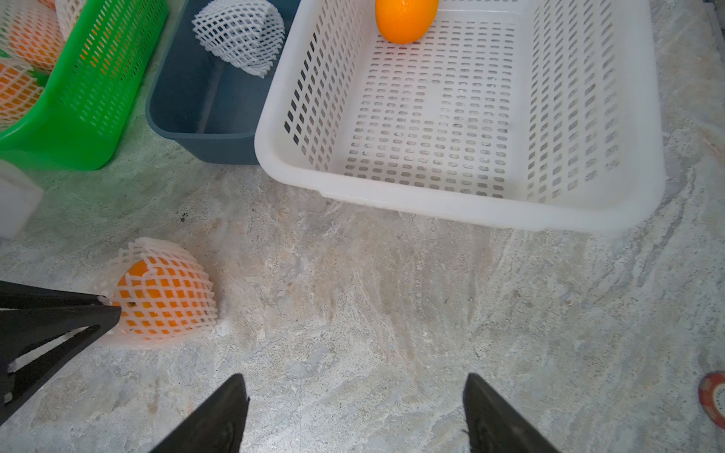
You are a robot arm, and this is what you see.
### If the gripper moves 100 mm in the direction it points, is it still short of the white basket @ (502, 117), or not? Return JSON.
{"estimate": true}

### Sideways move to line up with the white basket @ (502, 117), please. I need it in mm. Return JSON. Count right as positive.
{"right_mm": 167}

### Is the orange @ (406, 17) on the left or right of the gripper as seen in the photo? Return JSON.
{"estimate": "right"}

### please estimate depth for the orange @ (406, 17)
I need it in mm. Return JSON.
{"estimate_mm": 298}

